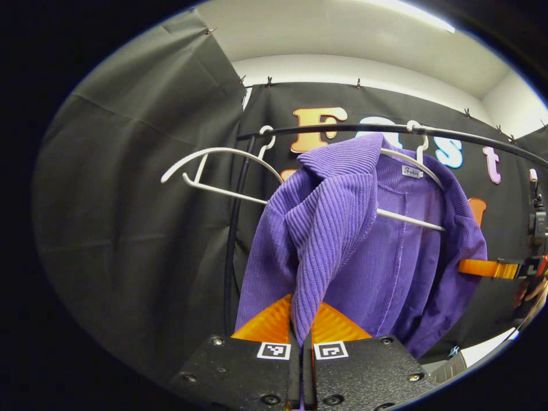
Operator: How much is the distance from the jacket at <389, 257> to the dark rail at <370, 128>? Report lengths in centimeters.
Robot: 24.7
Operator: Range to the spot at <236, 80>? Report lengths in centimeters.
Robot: 85.8
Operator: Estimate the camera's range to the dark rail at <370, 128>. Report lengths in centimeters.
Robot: 26.1
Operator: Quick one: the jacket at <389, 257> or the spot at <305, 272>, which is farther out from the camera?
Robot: jacket at <389, 257>
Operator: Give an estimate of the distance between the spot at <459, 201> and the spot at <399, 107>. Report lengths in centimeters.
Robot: 91.6
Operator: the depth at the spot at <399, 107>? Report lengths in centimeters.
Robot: 69.7
